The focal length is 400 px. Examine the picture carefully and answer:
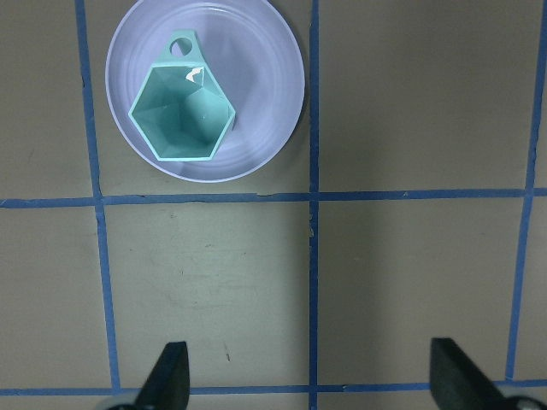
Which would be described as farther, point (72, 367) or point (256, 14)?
point (72, 367)

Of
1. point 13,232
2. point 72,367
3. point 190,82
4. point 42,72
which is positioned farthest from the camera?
point 72,367

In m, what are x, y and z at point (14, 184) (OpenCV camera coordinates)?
(-0.292, -0.024, 0.442)

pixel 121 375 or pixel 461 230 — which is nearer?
pixel 461 230

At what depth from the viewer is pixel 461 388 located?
11.9cm

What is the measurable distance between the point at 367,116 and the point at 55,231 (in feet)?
1.228

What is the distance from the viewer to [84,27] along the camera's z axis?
0.412 meters

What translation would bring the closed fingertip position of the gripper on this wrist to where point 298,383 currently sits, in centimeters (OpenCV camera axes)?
(1.6, 16.1, 32.7)

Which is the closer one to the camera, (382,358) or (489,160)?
(489,160)

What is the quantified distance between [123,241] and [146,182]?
7.4cm

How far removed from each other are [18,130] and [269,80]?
0.917 ft

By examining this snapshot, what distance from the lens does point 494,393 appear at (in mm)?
111

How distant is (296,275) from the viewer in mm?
462

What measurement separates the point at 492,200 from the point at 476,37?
0.177 metres

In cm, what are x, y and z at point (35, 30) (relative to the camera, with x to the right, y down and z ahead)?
(-25.1, -18.5, 41.3)

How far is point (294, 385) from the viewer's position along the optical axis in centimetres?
48.8

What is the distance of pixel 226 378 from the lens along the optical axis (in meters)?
0.486

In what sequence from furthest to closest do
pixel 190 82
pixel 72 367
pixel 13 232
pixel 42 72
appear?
pixel 72 367 → pixel 13 232 → pixel 42 72 → pixel 190 82

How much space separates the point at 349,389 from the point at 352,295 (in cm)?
12.2

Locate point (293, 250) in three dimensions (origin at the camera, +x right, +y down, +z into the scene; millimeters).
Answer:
(21, 51, 457)

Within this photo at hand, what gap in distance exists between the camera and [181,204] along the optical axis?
0.447 metres

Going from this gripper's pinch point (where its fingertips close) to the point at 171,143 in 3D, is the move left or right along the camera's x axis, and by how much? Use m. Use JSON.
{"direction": "left", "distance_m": 0.112}

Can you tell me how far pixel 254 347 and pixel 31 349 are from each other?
0.885 feet

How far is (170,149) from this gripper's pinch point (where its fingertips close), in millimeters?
257

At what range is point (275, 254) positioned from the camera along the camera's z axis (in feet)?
1.502

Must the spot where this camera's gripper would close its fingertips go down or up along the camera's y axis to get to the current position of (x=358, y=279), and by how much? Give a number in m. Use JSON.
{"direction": "down", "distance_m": 0.028}

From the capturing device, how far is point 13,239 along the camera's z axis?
0.453 metres
